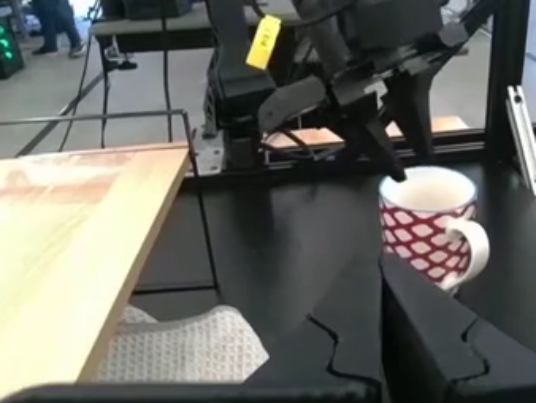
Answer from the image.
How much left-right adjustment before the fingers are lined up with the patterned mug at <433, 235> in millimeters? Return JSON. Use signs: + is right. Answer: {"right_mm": 73}
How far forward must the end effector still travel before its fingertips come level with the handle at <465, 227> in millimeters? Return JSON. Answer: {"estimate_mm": 276}
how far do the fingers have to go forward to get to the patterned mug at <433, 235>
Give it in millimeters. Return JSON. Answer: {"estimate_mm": 286}
